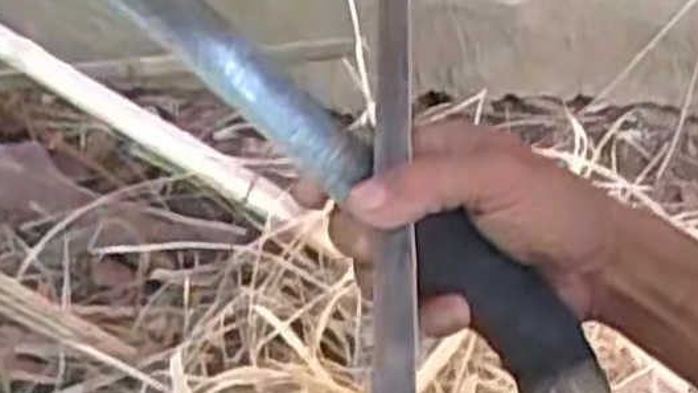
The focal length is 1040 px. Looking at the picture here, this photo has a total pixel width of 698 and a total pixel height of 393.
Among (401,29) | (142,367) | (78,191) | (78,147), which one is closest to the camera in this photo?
(401,29)

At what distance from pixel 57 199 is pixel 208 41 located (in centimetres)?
100.2

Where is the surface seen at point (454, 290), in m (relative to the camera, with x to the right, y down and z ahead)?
(0.044, 0.039, 0.433)

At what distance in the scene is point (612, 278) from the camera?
0.439 m

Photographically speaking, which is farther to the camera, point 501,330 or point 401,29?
point 401,29

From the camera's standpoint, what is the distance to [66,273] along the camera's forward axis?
4.544 feet

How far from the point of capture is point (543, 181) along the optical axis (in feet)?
1.372

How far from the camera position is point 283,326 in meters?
1.062

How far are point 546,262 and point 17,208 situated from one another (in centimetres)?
111.4

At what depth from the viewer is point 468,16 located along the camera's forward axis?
65.73 inches

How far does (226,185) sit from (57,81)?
26.9 cm

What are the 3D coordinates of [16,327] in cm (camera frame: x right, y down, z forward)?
(-40.3, 15.9, 130.7)

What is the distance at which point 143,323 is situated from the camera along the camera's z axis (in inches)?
54.37

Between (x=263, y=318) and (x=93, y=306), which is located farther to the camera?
(x=93, y=306)

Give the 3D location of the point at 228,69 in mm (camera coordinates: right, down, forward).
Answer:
(-55, -58, 477)

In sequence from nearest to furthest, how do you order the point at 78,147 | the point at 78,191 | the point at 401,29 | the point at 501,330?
1. the point at 501,330
2. the point at 401,29
3. the point at 78,191
4. the point at 78,147

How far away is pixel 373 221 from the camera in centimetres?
42.5

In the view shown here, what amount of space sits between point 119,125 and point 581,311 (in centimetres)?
102.1

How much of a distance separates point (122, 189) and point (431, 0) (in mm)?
561

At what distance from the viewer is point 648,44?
1.680 metres

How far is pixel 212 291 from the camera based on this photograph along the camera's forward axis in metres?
1.360

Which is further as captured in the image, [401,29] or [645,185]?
[645,185]

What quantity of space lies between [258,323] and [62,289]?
351 millimetres
